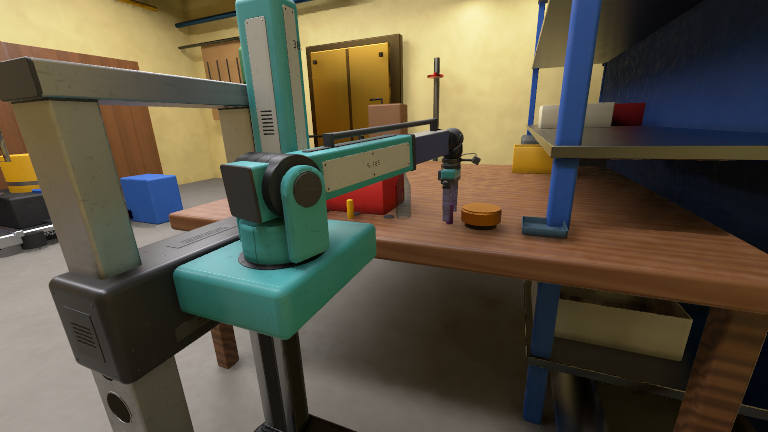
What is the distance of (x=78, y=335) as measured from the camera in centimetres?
50.3

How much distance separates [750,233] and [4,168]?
21.378 ft

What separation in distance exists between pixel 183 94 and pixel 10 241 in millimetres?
4523

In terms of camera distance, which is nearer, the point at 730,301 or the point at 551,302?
the point at 730,301

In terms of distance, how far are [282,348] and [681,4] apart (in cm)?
281.5

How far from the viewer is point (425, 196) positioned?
1.604 meters

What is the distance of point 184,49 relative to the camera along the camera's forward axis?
711.7 centimetres

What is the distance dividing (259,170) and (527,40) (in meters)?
5.560

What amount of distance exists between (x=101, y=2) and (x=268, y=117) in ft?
25.677

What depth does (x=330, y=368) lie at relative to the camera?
1.651 meters

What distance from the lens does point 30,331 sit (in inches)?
80.24

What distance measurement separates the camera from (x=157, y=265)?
0.535 m

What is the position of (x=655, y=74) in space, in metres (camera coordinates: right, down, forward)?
(2.065, -1.076, 2.396)

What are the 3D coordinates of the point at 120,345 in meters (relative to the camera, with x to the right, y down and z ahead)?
(-0.400, 0.197, 0.479)

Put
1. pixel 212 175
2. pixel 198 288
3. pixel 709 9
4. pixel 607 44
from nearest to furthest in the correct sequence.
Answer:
pixel 198 288
pixel 709 9
pixel 607 44
pixel 212 175

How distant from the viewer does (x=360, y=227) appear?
73.0 cm

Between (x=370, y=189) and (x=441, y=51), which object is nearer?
(x=370, y=189)

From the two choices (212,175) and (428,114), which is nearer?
(428,114)

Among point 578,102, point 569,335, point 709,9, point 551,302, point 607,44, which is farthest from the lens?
point 607,44

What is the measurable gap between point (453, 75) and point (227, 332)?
16.848 feet

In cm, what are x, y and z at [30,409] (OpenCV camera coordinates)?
(-164.0, 89.8, 146.1)

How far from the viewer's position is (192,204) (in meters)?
5.324

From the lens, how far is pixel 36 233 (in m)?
3.451
